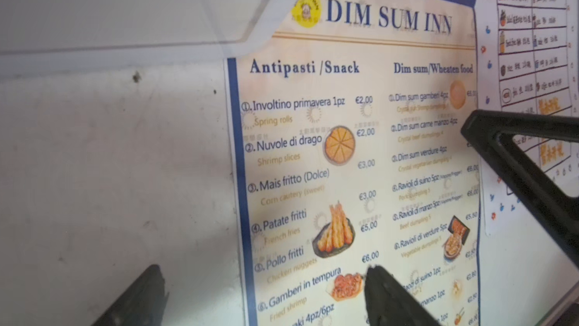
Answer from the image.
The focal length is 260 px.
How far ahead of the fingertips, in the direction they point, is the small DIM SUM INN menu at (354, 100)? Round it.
approx. 3 in

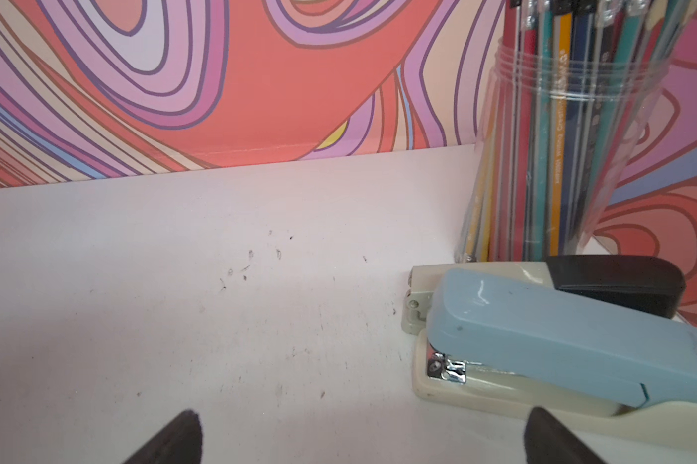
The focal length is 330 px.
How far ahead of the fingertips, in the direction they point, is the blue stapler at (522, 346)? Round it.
approx. 2 in

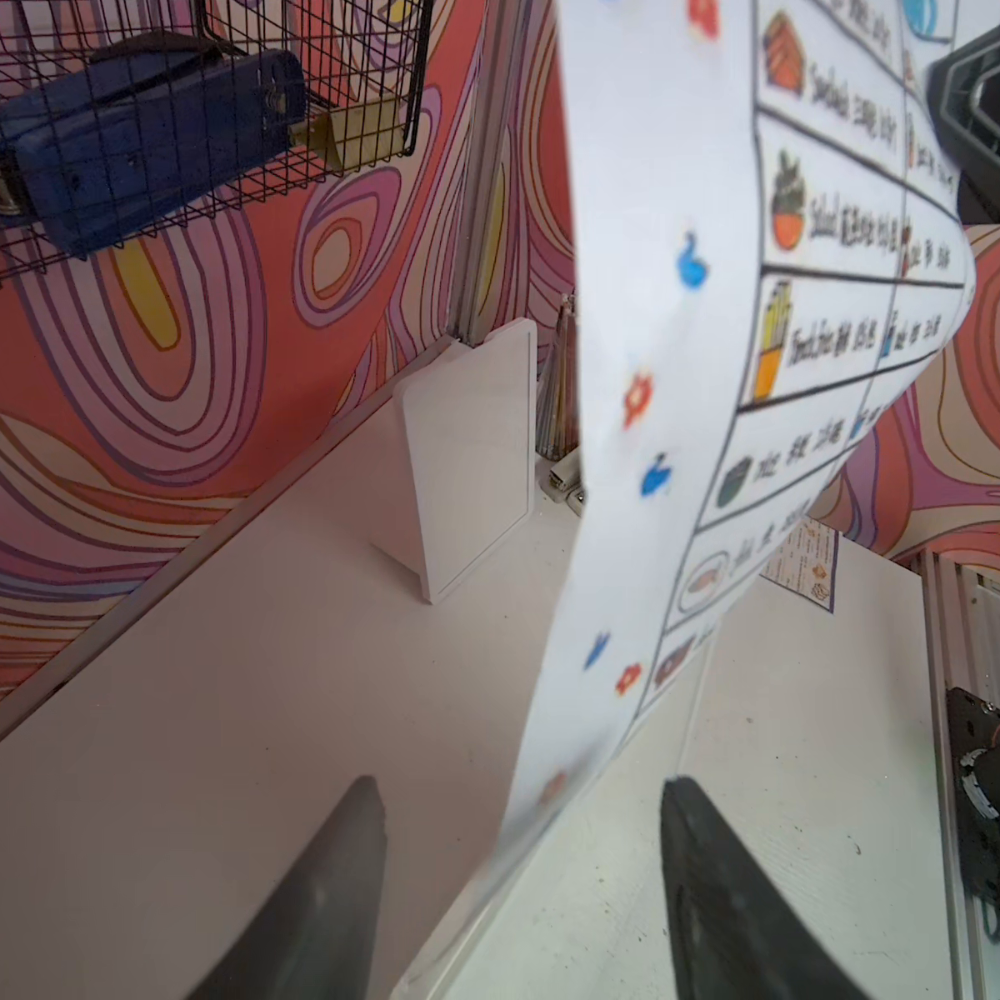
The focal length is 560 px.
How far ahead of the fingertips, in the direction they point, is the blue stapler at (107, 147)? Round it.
approx. 6 in

